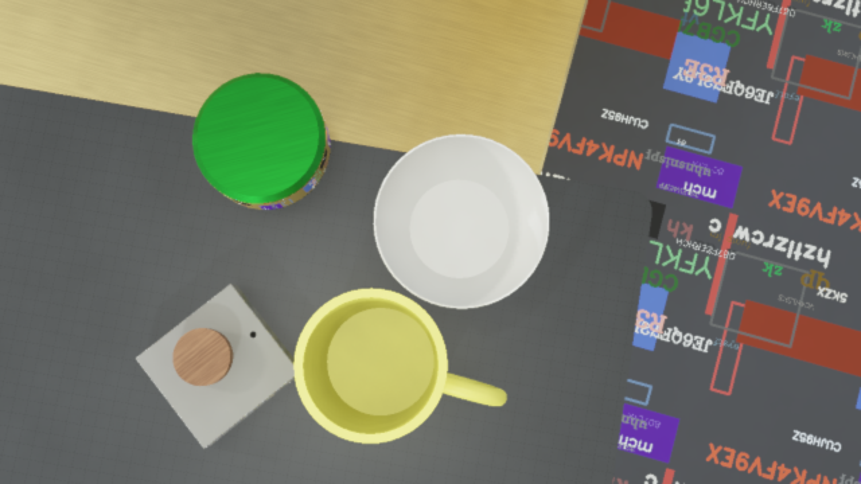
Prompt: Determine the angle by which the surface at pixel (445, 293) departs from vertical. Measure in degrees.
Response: 30

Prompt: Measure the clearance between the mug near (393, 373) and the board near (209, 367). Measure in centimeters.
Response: 1.1

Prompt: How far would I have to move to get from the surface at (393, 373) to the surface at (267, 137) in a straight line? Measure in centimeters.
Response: 17.1

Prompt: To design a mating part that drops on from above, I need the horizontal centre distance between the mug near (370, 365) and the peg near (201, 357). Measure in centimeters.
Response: 11.0

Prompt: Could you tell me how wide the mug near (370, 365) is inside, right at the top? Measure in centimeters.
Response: 7.4

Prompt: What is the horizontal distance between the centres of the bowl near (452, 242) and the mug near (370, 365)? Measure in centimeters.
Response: 10.1

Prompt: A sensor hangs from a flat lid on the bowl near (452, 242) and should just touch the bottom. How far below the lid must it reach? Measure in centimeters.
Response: 4.0

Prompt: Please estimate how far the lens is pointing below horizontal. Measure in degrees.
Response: 84

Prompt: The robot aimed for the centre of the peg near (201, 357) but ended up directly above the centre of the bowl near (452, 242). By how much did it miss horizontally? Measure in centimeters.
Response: 18.2

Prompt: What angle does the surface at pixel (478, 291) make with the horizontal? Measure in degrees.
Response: 57

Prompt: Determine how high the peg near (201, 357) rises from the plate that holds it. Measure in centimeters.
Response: 0.9

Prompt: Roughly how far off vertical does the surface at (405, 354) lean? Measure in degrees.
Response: 90

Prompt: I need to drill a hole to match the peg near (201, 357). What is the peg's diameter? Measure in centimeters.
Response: 3.6

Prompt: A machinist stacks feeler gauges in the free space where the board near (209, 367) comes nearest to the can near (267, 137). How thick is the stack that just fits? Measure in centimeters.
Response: 5.2

